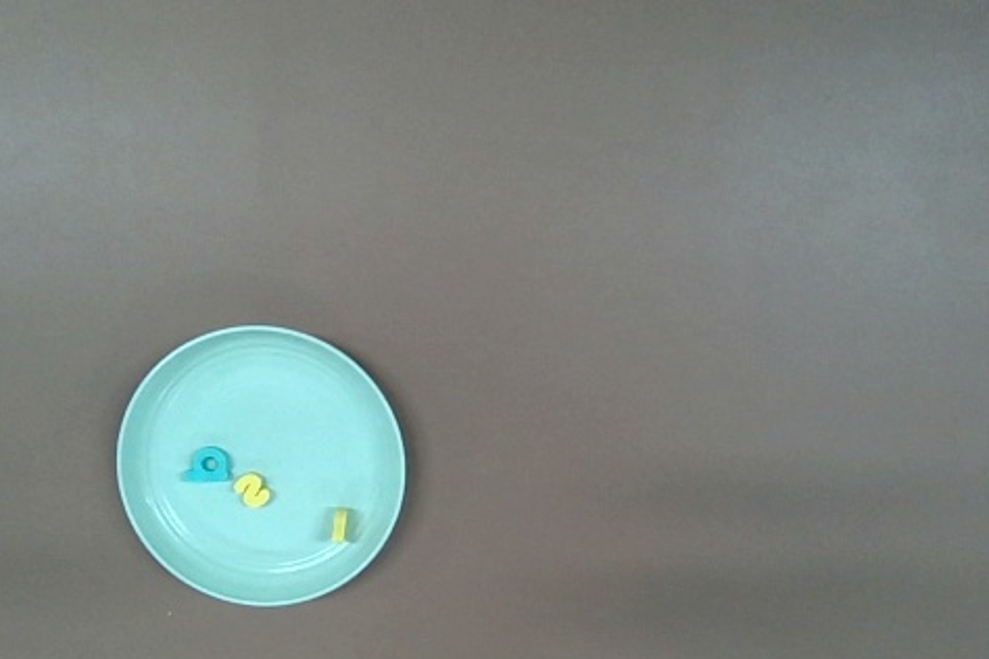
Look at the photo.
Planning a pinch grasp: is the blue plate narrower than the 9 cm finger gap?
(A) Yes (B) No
B
